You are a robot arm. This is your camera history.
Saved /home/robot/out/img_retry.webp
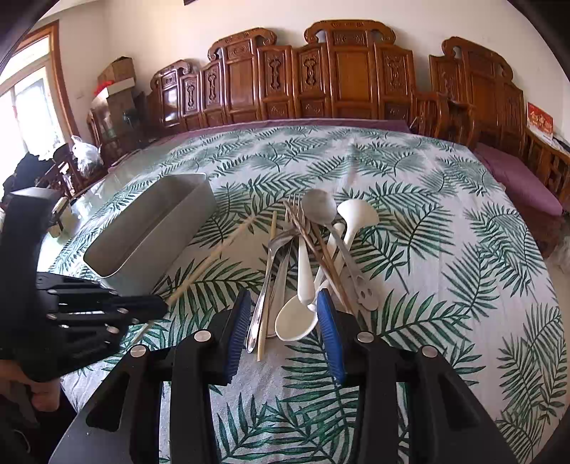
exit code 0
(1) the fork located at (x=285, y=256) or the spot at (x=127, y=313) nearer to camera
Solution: The spot at (x=127, y=313) is nearer the lens.
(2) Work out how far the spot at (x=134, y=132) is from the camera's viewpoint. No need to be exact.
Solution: It's roughly 140 centimetres from the lens.
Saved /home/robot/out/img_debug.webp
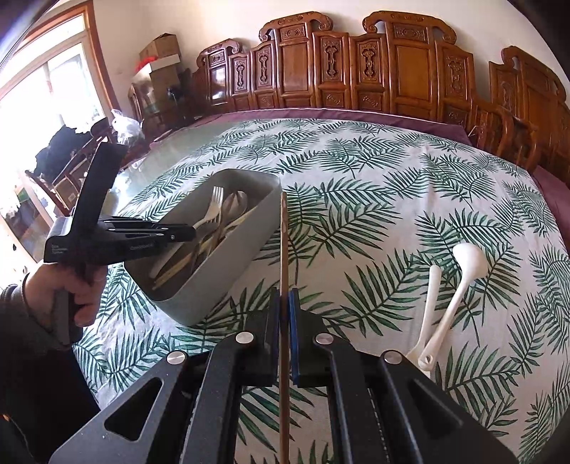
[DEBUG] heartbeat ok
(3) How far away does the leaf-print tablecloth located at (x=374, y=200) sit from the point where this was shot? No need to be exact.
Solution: Its depth is about 29 centimetres.
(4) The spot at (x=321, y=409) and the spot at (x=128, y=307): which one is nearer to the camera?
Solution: It's the spot at (x=321, y=409).
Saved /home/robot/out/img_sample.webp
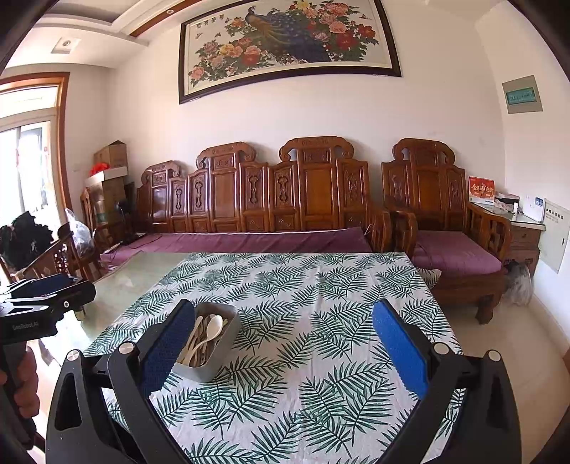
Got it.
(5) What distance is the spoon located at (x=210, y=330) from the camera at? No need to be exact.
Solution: Estimated at 48 centimetres.
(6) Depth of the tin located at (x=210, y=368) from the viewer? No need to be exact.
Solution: Somewhere near 36 centimetres.
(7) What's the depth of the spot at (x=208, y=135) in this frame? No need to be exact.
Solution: Estimated at 158 centimetres.
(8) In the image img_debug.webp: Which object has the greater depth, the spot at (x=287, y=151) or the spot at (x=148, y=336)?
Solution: The spot at (x=287, y=151) lies farther out.
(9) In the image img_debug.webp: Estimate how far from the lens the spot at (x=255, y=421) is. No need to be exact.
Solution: It's about 13 centimetres away.
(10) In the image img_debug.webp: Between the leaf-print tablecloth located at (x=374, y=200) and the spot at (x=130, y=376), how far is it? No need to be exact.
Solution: Roughly 39 centimetres in a straight line.
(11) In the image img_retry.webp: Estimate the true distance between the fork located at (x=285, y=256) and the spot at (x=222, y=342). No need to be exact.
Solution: ~17 centimetres
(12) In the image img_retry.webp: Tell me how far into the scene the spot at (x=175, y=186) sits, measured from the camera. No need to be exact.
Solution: Depth: 35 centimetres.
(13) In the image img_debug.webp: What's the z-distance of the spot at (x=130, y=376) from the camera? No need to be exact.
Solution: It's about 17 centimetres away.
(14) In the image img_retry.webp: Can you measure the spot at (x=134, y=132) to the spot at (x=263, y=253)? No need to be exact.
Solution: Looks like 197 centimetres.
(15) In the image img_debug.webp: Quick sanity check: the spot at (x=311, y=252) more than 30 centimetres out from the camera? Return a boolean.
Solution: False
